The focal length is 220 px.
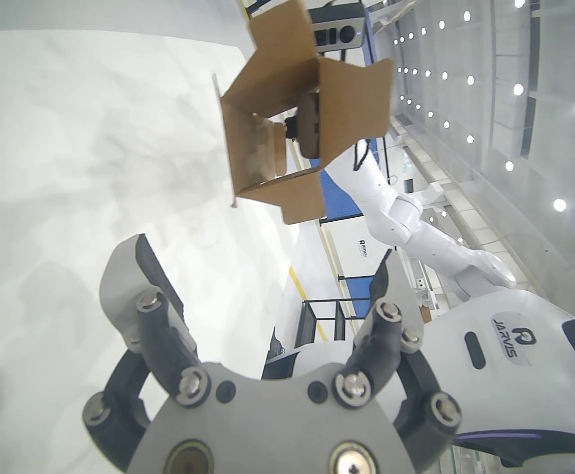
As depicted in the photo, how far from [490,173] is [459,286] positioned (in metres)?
5.572

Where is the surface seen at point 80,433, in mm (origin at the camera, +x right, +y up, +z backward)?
(-160, -159, -155)

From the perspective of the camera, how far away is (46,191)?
0.166 meters

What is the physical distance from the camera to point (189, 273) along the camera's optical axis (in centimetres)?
30.3

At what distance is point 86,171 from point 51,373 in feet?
0.579

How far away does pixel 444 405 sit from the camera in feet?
0.198

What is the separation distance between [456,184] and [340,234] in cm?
369.0

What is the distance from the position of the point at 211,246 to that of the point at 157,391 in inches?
8.03

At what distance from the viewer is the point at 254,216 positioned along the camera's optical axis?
51.3 centimetres

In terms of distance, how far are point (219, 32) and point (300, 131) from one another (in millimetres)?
2216

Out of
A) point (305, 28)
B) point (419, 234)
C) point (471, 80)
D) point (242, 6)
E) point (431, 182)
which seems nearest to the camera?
point (305, 28)

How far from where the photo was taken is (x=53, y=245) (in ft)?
0.544

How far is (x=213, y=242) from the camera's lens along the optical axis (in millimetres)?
359

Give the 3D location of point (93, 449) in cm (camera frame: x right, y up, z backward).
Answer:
(-15.4, -17.8, -16.0)

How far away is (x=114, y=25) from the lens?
2.759 feet

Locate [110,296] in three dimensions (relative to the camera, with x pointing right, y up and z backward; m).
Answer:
(-0.057, -0.019, -0.073)

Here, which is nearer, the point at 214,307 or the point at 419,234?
the point at 214,307

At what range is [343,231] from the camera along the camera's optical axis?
3807 millimetres

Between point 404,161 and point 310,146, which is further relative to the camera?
point 404,161

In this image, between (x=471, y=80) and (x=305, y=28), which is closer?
(x=305, y=28)

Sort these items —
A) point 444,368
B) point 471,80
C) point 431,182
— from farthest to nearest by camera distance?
point 431,182 > point 471,80 > point 444,368

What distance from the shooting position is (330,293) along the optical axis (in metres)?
3.590

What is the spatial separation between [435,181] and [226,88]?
6.596 m
